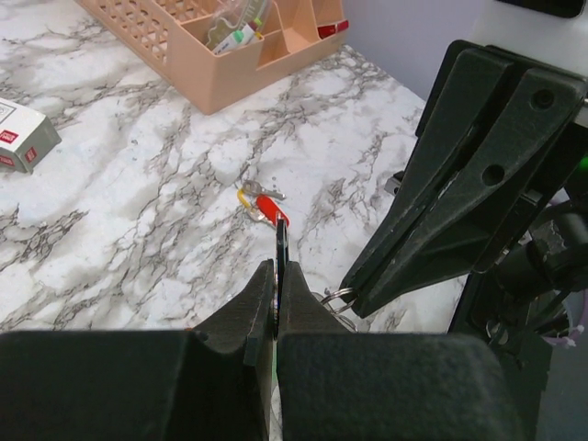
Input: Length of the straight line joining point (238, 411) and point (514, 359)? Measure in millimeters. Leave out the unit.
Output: 464
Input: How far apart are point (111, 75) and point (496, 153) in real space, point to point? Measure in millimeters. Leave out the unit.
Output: 466
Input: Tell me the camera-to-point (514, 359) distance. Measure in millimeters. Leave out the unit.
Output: 419
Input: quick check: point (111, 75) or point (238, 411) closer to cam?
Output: point (238, 411)
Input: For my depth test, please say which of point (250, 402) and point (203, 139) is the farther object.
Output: point (203, 139)
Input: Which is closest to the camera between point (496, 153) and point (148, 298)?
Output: point (496, 153)
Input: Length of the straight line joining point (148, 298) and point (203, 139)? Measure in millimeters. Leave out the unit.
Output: 210
